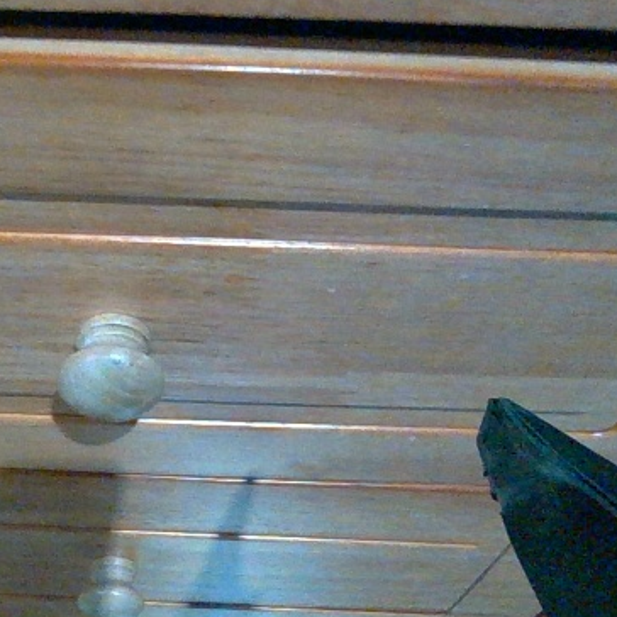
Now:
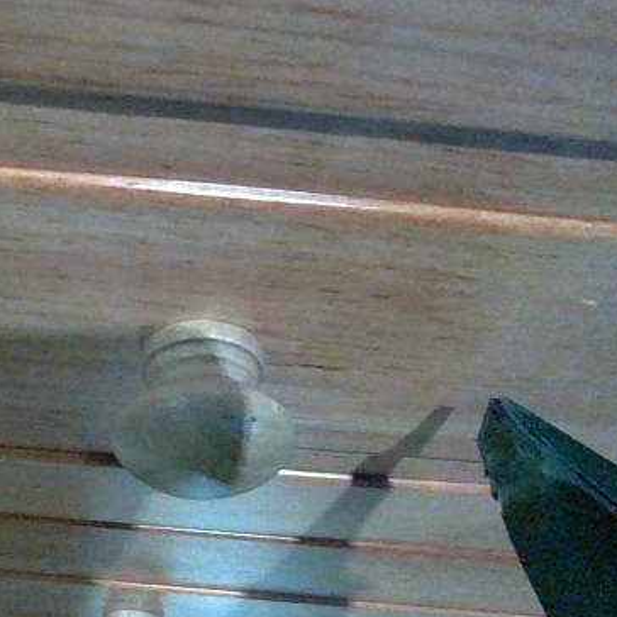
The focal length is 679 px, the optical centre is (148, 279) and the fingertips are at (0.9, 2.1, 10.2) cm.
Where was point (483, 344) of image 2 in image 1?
[281, 320]
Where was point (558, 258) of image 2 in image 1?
[302, 264]
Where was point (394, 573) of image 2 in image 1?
[294, 506]
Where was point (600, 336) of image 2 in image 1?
[347, 310]
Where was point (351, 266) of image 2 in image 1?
[186, 276]
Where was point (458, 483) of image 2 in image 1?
[309, 424]
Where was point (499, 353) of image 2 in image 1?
[292, 325]
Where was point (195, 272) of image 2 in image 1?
[99, 284]
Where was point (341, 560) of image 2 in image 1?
[251, 497]
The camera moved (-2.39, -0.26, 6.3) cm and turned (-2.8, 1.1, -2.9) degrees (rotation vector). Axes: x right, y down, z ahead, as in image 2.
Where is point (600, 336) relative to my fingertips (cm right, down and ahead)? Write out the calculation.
In image 1: (347, 310)
Lens distortion: small
Without the rotation = (347, 310) rotated by (2.8, -1.1, 2.9) degrees = (332, 286)
Shift in x = 332 - 600 = -268 px
Pixels from centre = 332 - 148 = 184 px
Depth = (focal length * move right - pixels from centre * move ahead) / shift = (679 * (-2.39) - 184 * 6.3) / (-268) = (-1622.81 - 1159.2) / (-268) = -2782.01 / (-268) = 10.4 cm
Right of the camera = (x - centre x) * depth / focal length = (600 - 148) * 10.4 / 679 = 6.9 cm
Down from the camera = (y - centre y) * depth / focal length = (336 - 279) * 10.4 / 679 = 0.9 cm
From the fingertips = (right, down, depth) - fingertips = (6.9, 0.9, 10.4) - (0.9, 2.1, 10.2) = (6.0, -1.2, 0.2) cm
Would the fingertips close on that exact spot? no
